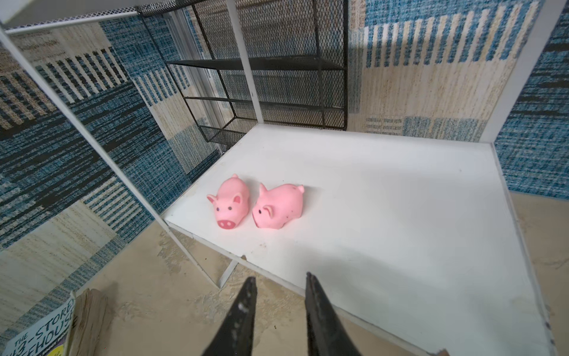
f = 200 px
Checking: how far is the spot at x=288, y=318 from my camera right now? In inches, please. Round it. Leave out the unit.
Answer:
11
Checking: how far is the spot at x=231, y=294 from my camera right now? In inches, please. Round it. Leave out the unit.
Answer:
12
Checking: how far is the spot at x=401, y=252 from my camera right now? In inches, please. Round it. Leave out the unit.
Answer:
6
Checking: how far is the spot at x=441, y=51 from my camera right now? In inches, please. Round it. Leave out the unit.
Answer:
12
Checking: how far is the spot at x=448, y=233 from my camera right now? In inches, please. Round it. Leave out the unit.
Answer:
6
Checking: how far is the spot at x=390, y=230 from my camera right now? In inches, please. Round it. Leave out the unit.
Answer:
6
